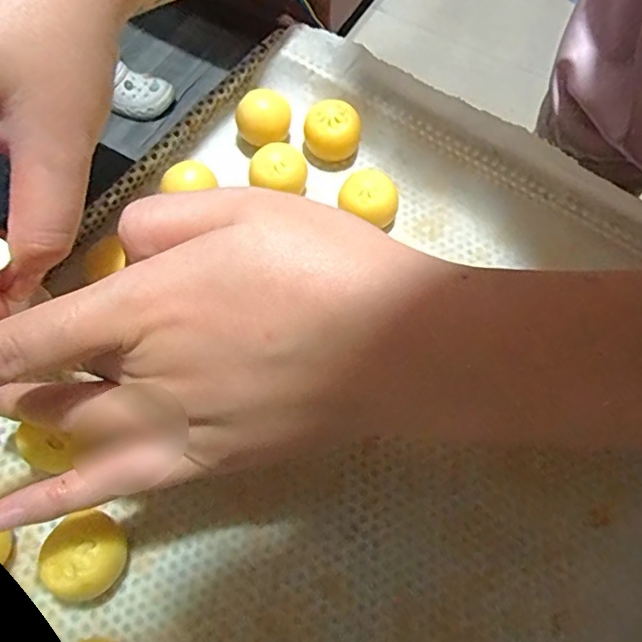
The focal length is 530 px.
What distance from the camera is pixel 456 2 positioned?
157.5 cm

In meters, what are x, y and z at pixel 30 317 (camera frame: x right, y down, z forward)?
(-0.080, -0.001, 0.145)

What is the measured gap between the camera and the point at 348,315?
5.57 inches

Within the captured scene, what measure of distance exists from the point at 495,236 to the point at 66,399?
0.198 metres

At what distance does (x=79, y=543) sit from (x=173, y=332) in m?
0.095

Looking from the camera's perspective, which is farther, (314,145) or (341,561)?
(314,145)

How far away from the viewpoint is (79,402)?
16.5cm

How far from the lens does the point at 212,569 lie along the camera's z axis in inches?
7.90

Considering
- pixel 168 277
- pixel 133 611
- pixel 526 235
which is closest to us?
pixel 168 277

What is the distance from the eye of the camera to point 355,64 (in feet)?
0.898

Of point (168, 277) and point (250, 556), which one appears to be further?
point (250, 556)

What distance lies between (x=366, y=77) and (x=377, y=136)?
31mm

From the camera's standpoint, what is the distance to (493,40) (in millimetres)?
1554

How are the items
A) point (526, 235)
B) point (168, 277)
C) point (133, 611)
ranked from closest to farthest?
point (168, 277), point (133, 611), point (526, 235)

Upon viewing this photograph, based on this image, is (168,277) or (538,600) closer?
(168,277)

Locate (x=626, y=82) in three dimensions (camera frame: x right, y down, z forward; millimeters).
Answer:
(249, -195, 431)

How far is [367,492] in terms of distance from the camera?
211mm

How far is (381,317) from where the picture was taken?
0.463 feet

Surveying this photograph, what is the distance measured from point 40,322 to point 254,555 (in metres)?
0.118

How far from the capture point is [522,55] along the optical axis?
5.006 ft

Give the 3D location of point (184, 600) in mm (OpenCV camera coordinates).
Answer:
(-51, 104, 196)

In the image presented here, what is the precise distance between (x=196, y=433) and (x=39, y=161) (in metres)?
0.100

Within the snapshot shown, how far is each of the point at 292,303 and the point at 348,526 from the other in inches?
4.26
